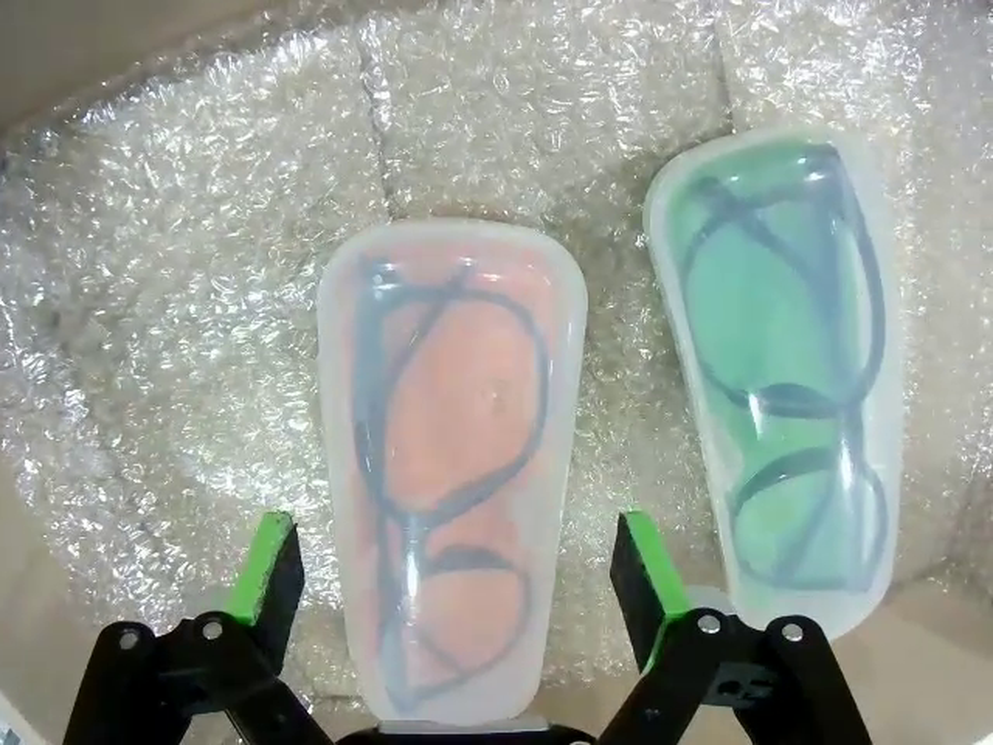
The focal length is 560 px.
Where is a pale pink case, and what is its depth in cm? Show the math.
Position in the image: (450, 466)
Edges: (329, 474), (567, 474)
Size in pixels = 567 - 329 = 238 px
Physical size ~ 7.1 cm
Distance from the camera = focal length * physical size / size in pixels = 560 * 7.1 / 238 = 16.7 cm
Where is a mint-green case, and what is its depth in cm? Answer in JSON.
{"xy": [782, 373], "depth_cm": 13.2}
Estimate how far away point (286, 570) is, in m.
0.120
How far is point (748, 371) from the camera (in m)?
0.133
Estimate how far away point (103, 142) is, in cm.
11.8
